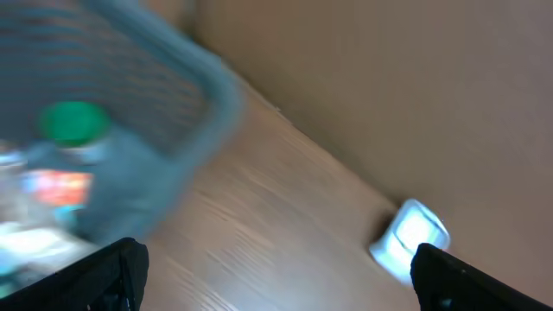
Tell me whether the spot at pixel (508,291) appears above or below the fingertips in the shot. below
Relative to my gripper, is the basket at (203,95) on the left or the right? left
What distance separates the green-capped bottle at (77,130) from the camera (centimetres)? 39.2 cm
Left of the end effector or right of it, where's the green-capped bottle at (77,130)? left
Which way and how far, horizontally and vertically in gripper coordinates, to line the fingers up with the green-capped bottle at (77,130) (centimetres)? 28.3 cm left / 6.7 cm down
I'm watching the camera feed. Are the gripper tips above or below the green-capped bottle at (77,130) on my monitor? below
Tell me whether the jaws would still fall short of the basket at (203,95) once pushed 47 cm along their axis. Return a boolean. false
